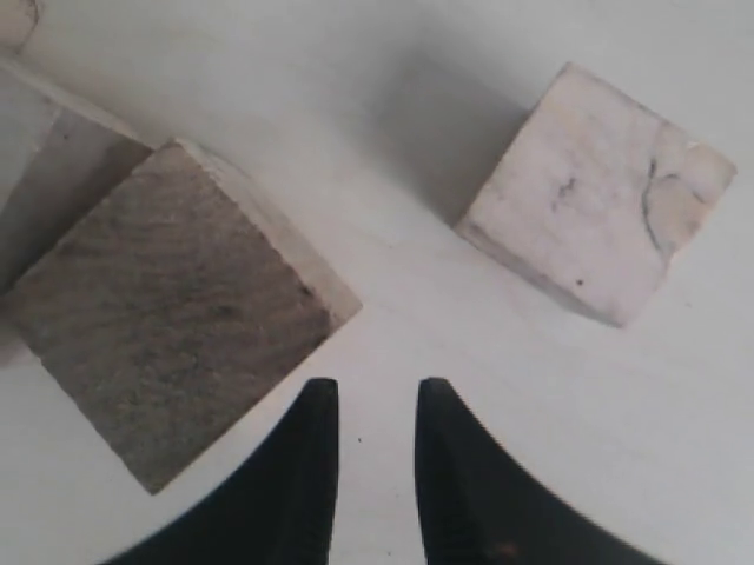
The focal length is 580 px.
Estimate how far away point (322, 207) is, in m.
0.157
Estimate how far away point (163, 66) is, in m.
0.160
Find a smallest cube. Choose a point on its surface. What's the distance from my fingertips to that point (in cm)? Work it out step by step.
Where the fingertips would meet: pixel (382, 423), depth ≈ 12.0 cm
Smallest cube: pixel (594, 190), depth ≈ 11.3 cm
Ahead = object depth − fingertip depth = 11.3 − 12.0 = -0.7 cm
Right of the fingertips ≈ 4.1 cm
Down from the fingertips ≈ -4.7 cm
Distance = √(ahead² + right² + down²) = √((-0.7)² + 4.1² + (-4.7)²) = 6.3 cm
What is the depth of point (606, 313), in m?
0.113
